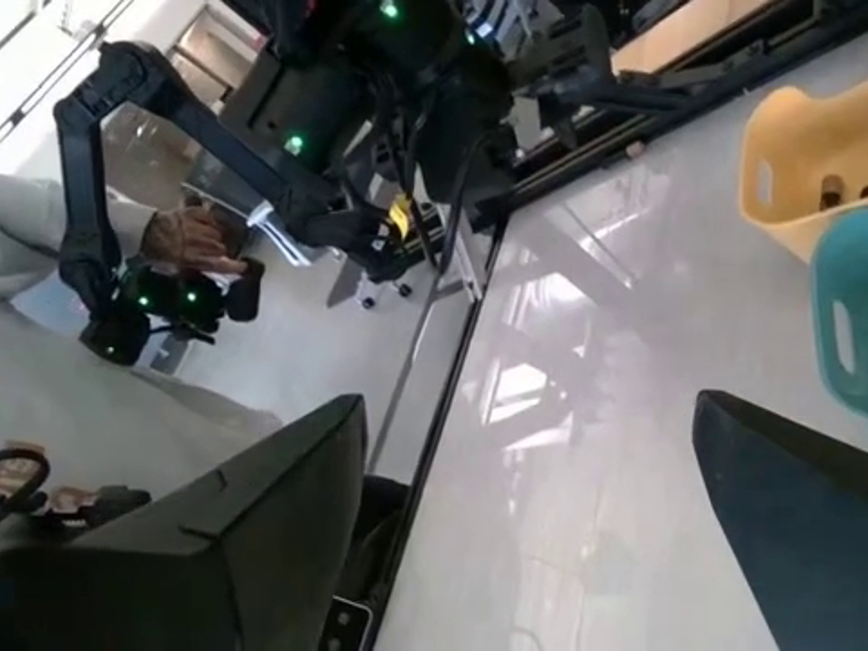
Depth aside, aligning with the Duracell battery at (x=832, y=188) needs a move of 7.3 inches to the right and 0.5 inches up.
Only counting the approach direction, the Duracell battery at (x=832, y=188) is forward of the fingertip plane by 9.0 inches.
